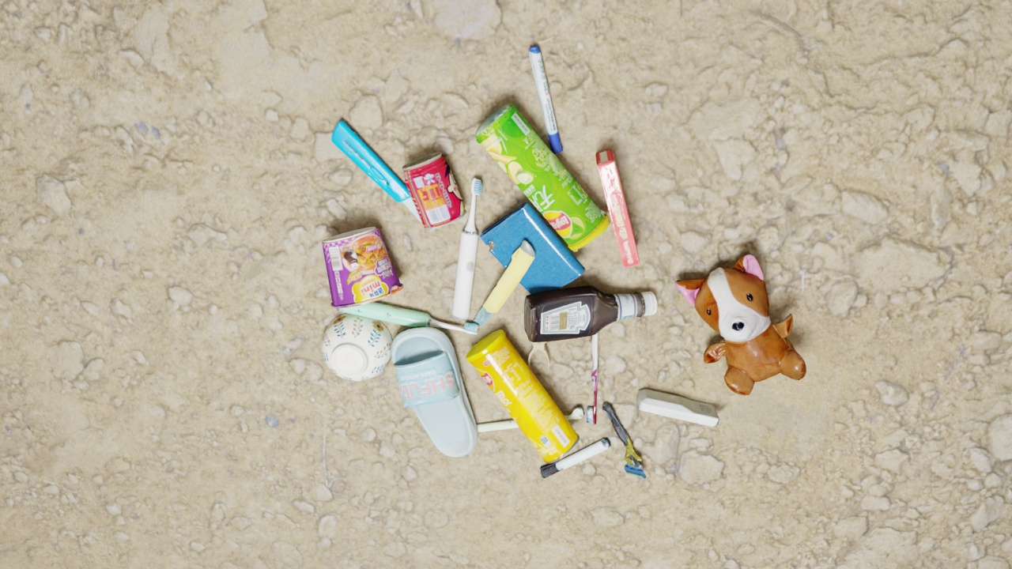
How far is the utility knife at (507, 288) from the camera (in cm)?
107.1
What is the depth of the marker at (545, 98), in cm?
99.2
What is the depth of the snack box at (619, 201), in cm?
101.1
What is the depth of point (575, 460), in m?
1.196
